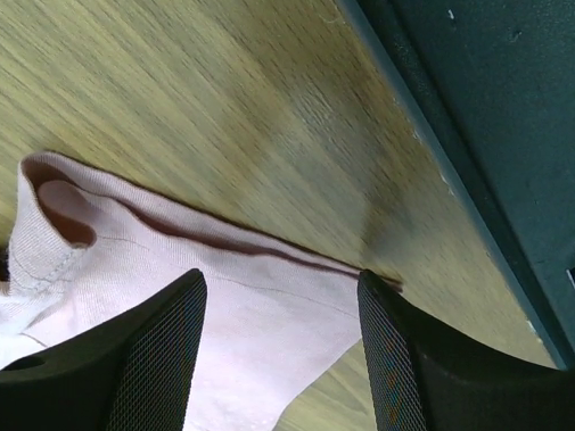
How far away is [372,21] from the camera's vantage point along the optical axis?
3.88 inches

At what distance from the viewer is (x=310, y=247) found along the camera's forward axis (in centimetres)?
15.5

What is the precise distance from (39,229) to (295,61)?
0.088m

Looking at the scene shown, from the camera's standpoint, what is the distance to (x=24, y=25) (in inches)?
4.40

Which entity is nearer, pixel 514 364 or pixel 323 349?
pixel 514 364

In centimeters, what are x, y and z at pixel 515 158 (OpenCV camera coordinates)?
(6.1, -1.5, 11.7)

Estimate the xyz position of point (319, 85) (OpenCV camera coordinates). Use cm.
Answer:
(0.8, -3.2, 11.1)

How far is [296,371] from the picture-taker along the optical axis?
22.0 centimetres

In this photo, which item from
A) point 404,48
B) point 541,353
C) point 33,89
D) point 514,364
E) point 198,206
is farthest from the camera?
point 541,353

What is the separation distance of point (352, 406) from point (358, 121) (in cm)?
18.7

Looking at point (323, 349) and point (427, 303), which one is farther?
point (323, 349)

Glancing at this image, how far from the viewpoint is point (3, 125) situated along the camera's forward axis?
0.136 m

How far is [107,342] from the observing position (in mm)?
85

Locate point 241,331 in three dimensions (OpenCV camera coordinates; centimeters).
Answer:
(-2.0, 5.2, 20.1)

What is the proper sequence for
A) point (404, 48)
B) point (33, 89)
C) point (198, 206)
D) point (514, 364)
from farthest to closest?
1. point (198, 206)
2. point (33, 89)
3. point (404, 48)
4. point (514, 364)

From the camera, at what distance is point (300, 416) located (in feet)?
0.886

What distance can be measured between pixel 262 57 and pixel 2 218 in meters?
0.126

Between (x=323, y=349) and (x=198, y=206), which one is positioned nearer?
(x=198, y=206)

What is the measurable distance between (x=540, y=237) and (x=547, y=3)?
0.073m

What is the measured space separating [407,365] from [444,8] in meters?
0.074

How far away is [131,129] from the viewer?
5.11 inches

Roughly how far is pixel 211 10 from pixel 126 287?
125 mm

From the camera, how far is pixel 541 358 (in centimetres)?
18.4
